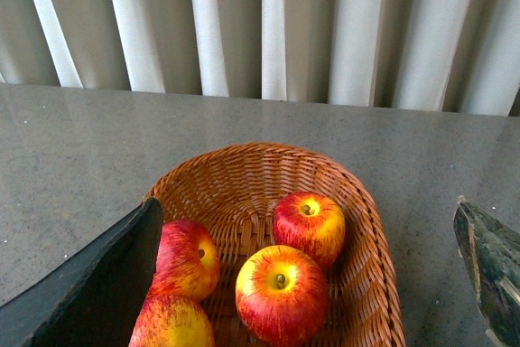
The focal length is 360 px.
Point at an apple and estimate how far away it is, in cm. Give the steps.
Position in the image: (282, 293)
Opposite edges: (236, 295), (328, 295)
Apparent size = 328 - 236 = 92 px
Actual size ≈ 7.0 cm
Depth = focal length · actual size / apparent size = 360 · 7.0 / 92 = 27.4 cm
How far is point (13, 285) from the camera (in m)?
0.353
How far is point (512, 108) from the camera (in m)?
0.678
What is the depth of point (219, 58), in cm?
64.8
